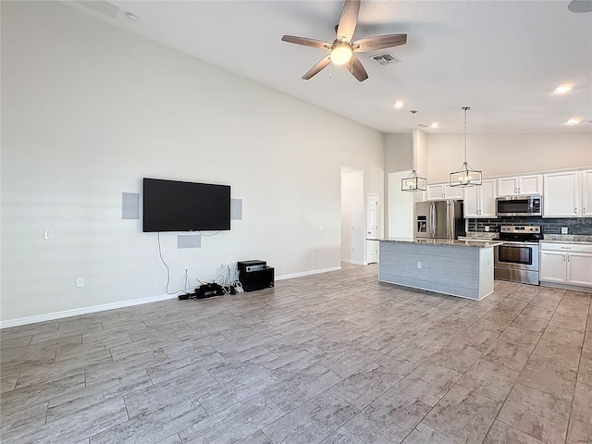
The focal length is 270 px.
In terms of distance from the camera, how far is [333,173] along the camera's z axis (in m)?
7.18

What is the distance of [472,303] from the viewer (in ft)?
14.1

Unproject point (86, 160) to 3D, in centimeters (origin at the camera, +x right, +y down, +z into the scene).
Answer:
(-295, -86, 382)

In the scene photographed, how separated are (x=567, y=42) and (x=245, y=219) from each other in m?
5.17

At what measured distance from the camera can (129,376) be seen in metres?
2.34

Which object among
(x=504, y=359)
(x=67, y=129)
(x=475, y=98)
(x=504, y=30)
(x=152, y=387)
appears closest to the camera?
(x=152, y=387)

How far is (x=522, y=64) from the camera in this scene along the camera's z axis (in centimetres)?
363

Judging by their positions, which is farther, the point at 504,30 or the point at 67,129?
the point at 67,129

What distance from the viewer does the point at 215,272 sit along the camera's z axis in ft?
16.6

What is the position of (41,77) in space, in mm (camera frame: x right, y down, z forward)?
(-3301, -1875, 3521)

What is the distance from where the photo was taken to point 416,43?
3.59 meters

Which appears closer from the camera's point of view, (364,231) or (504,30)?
(504,30)

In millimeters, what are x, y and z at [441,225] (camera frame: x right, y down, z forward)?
(3856, 86, 7195)

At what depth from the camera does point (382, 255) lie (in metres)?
5.83

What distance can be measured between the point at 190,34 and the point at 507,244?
24.0 ft

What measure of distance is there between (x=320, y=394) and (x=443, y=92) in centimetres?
513

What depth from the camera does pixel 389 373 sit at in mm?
2371

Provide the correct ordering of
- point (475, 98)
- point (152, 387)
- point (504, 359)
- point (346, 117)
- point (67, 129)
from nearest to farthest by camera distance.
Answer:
point (152, 387) → point (504, 359) → point (67, 129) → point (475, 98) → point (346, 117)

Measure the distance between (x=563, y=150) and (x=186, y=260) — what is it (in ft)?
26.3

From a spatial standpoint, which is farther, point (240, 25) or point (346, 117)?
point (346, 117)

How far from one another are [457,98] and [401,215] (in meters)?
3.94

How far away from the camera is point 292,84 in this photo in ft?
18.0

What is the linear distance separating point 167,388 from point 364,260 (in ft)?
22.3
